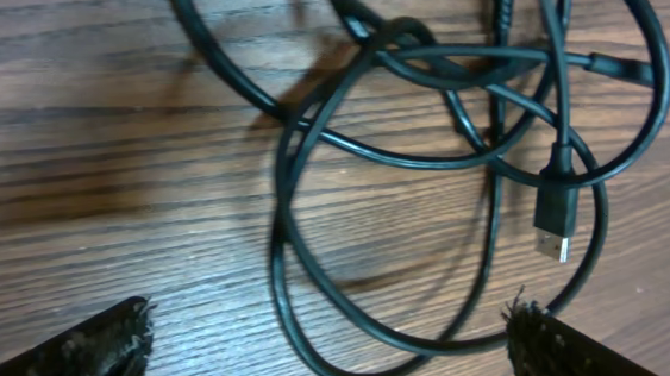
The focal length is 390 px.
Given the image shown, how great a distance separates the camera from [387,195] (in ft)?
0.48

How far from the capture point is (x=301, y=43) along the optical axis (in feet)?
0.40

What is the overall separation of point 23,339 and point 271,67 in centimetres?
11.4

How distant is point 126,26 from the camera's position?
106 millimetres

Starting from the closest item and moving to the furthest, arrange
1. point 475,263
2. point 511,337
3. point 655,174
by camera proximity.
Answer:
point 511,337
point 475,263
point 655,174

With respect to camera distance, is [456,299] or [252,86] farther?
[456,299]

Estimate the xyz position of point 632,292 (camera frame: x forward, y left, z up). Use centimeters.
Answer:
(21.9, -17.1, -6.0)

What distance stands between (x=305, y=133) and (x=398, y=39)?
46mm

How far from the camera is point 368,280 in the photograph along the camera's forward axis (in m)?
0.15

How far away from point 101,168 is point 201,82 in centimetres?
3.9

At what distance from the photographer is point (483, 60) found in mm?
145

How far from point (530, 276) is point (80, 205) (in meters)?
0.19

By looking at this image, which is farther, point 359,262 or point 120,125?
point 359,262

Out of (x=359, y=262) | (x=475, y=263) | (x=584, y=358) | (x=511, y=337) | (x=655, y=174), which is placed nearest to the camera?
(x=584, y=358)

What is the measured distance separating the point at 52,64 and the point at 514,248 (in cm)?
18.6

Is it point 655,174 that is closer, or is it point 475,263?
point 475,263

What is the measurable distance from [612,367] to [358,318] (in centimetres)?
9.1

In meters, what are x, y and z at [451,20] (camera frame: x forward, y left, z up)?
(0.138, -0.042, 0.060)

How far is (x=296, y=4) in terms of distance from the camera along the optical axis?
0.12m

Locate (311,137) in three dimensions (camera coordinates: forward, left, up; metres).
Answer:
(0.124, 0.008, 0.016)

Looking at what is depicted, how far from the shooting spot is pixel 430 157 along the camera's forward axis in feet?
0.48

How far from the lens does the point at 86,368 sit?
7.1 cm

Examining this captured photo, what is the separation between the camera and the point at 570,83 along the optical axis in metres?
0.16
